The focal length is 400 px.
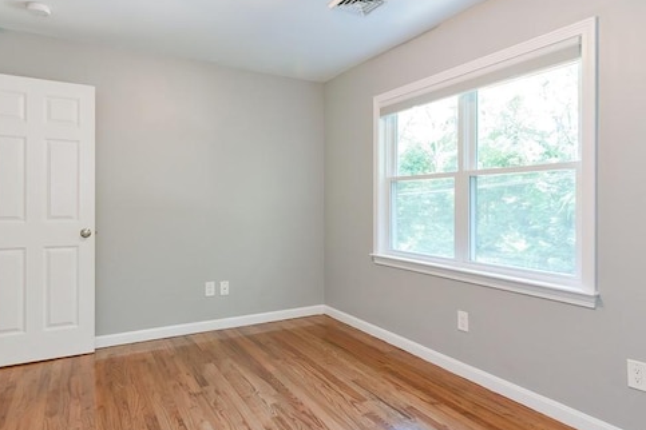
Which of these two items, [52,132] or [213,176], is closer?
[52,132]

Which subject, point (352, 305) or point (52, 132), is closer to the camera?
point (52, 132)

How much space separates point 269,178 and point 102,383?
2.20 meters

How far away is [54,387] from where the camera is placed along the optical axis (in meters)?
2.60

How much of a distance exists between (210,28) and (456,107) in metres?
1.88

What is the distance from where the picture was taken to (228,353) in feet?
10.5

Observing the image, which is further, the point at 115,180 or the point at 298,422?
the point at 115,180

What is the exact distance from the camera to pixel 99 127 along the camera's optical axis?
328 centimetres

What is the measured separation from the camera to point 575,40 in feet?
6.74

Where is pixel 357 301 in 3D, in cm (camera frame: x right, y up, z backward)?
(33, -81, -383)

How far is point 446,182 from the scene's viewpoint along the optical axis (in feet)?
9.70

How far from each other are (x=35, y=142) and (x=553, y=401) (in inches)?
148

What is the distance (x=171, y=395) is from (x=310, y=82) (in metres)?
3.15

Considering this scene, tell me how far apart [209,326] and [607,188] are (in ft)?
10.6

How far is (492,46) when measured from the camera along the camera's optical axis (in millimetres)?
2472

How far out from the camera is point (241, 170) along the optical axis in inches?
153

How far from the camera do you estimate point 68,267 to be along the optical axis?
3093 millimetres

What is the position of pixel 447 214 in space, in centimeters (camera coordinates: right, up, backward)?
(91, 1, -296)

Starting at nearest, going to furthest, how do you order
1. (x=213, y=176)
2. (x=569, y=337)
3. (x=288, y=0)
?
(x=569, y=337)
(x=288, y=0)
(x=213, y=176)

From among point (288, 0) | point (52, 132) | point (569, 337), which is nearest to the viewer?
point (569, 337)

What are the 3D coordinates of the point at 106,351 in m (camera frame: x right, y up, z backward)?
(-1.71, -1.08, -3.23)

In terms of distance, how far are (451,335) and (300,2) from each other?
245 cm

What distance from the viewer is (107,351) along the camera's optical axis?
3225 millimetres
